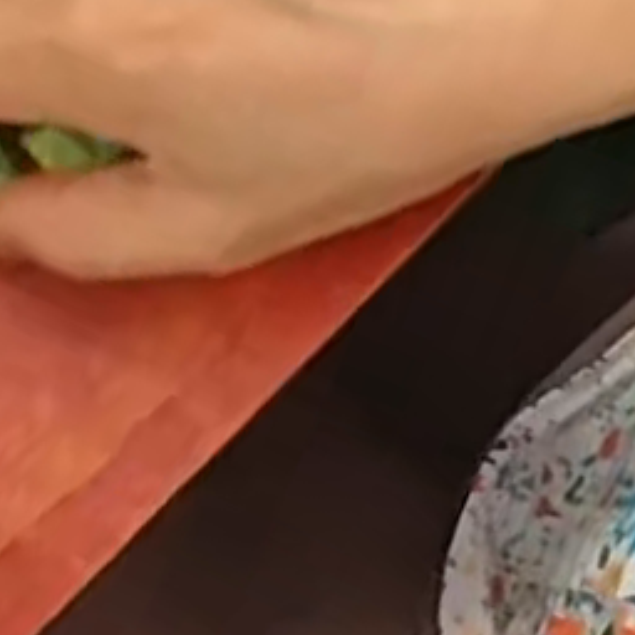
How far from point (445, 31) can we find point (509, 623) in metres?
0.18

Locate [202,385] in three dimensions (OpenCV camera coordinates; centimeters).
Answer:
(-2.4, 1.4, 29.9)

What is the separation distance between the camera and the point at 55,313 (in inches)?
11.76

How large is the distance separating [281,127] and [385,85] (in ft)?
0.06

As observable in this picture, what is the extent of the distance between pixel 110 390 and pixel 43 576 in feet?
0.13

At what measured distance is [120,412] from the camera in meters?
0.30

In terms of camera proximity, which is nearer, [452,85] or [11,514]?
[452,85]

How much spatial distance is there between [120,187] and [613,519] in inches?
5.65

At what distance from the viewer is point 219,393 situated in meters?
0.30

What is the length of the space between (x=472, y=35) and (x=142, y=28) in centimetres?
5.5

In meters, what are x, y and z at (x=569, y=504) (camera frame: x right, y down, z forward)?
(0.066, 0.049, 0.392)

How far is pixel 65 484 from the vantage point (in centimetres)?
29.3

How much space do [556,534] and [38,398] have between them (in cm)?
15.6

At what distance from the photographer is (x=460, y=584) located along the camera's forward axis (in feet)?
1.19

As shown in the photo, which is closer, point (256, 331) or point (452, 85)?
point (452, 85)

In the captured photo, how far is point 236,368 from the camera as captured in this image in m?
0.30

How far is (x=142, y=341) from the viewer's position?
0.30m

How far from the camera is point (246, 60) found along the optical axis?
0.24 metres

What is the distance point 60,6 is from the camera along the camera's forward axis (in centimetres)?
23.9

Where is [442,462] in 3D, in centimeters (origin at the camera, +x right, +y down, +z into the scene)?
(3.4, 4.0, 40.7)
